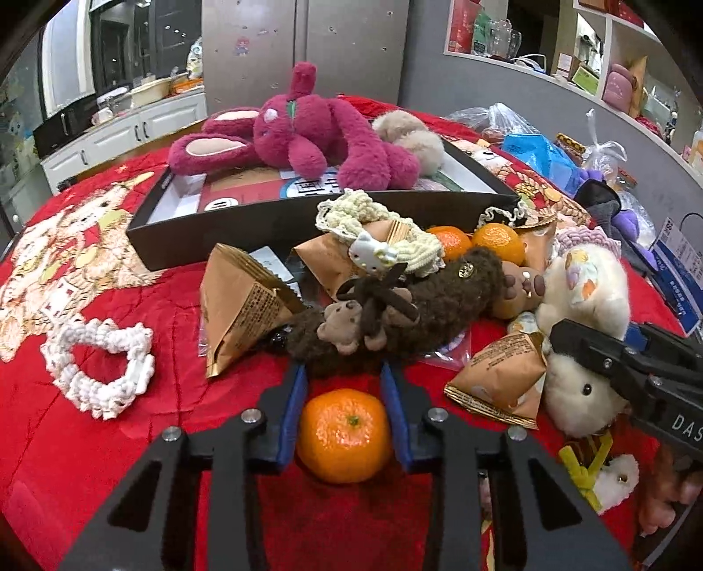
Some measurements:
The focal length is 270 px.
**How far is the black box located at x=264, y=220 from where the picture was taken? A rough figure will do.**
16 cm

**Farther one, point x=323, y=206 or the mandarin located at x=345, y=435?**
point x=323, y=206

